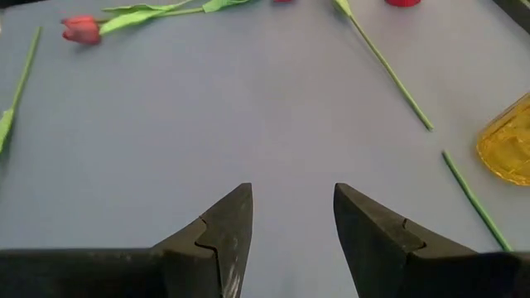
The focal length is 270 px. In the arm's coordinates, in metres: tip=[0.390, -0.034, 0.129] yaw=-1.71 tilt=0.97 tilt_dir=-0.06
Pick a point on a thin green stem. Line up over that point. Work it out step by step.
Thin green stem: at (490, 223)
Going straight down, the gripper lands at: (299, 264)
Error right in the image ≈ 0.156 m
Error up in the image ≈ 0.027 m
Image right, in the arm's axes = (cos(yaw), sin(yaw)) = (cos(-1.71), sin(-1.71)) = (-0.139, -0.990)
Image up, in the arm's axes = (-sin(yaw), cos(yaw)) = (0.990, -0.139)
Move = error right * image right + error up * image up = 0.156 * (-0.139, -0.990) + 0.027 * (0.990, -0.139) = (0.005, -0.158) m
Goal = tip + move = (0.390, -0.034) + (0.005, -0.158) = (0.395, -0.192) m
Distance to move = sqrt(0.005^2 + (-0.158)^2) = 0.158 m
Lined up to begin with (within 0.02 m)? 0.158 >= 0.02, so no
